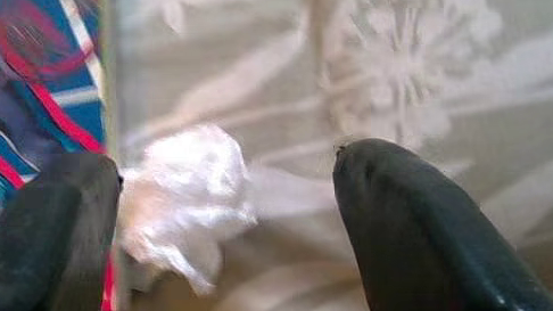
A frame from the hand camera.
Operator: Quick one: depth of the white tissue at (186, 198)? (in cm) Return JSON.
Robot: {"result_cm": 14.3}
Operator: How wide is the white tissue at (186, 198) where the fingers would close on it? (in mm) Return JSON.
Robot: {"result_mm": 38}
